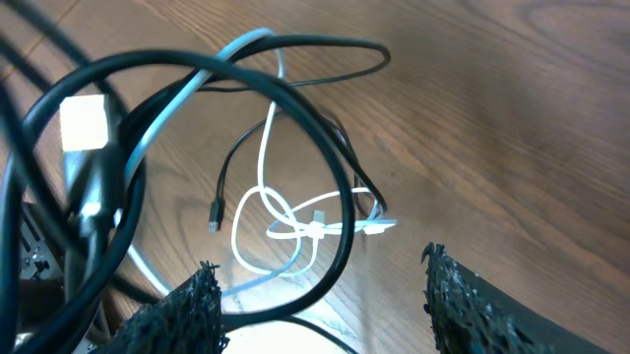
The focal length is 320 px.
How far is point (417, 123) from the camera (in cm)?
38.1
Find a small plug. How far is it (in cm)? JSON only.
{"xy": [218, 206], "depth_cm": 42.0}
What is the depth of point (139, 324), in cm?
6.6
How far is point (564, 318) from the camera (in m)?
0.281
